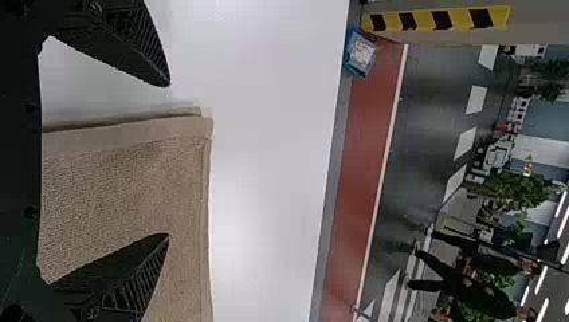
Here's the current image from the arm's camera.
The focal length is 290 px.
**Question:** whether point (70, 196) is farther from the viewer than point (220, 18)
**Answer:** No

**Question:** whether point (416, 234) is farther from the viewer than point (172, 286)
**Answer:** Yes

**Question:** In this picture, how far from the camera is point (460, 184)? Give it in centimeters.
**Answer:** 728.4

